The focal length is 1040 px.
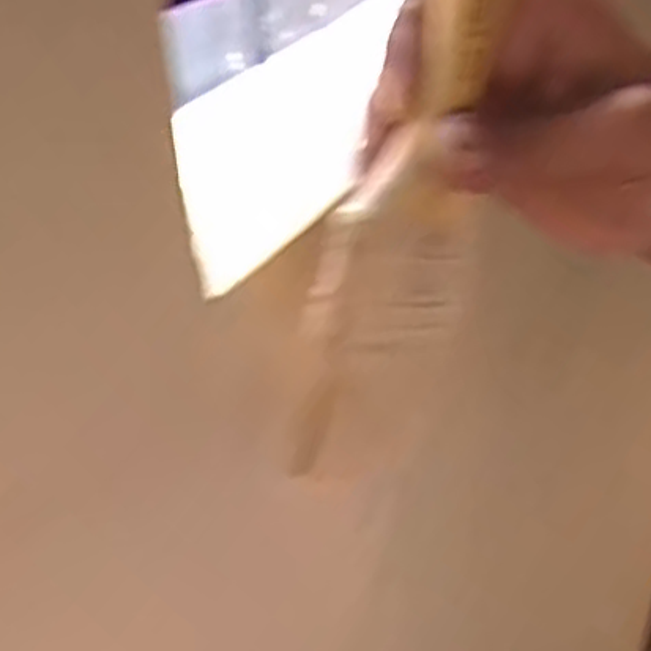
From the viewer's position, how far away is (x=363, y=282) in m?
0.30

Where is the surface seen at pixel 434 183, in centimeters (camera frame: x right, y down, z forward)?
(3.2, -4.2, 30.4)

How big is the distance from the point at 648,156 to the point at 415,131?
0.07 meters

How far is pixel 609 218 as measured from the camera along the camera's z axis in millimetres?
338

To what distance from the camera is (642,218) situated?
1.092 feet

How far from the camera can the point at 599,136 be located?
31.0 cm

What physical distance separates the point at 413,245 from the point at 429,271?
1.3 cm

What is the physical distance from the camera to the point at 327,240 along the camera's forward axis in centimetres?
29.9

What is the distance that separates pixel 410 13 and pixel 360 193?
0.06 m

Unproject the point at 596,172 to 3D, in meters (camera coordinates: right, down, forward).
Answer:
(0.085, -0.048, 0.319)

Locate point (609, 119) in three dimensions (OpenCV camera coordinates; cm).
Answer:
(8.5, -6.2, 30.7)

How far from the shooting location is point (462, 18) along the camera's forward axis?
0.30 m

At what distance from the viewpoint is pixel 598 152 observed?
12.33 inches

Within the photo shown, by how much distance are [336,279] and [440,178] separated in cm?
4.3

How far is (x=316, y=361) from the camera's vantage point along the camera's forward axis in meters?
0.30

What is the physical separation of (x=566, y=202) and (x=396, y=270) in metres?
0.07

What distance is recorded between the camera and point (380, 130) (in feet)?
1.04
